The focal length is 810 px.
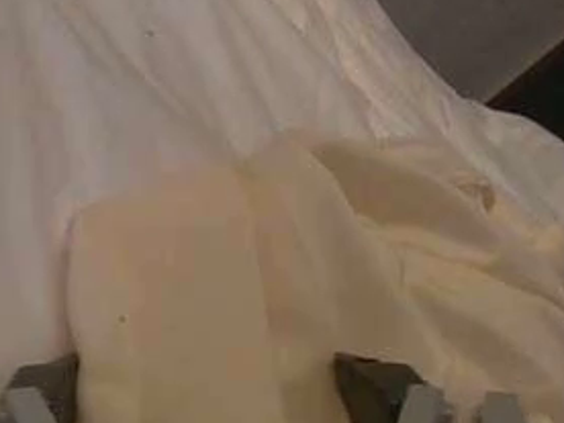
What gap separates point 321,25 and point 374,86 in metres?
0.081

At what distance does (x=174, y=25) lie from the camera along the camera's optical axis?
44.2 cm

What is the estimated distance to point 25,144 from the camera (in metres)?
0.233

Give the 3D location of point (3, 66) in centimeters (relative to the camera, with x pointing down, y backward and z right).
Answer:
(-4.7, -25.1, -9.0)

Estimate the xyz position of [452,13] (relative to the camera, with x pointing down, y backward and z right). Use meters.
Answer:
(-0.872, -3.655, 0.735)

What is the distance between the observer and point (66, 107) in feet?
0.891

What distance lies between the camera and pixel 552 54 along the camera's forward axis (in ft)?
12.179

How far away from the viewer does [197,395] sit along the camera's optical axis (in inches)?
8.58

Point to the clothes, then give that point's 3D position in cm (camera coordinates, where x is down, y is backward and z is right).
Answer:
(182, 305), at (2.7, -23.5, -2.9)

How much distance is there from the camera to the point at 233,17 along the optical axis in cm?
51.5

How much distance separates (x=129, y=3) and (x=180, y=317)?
24.0 centimetres

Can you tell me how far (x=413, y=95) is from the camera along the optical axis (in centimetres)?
105.2

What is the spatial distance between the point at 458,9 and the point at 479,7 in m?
0.088

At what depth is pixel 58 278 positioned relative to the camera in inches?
8.34

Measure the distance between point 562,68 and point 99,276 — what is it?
368.6cm
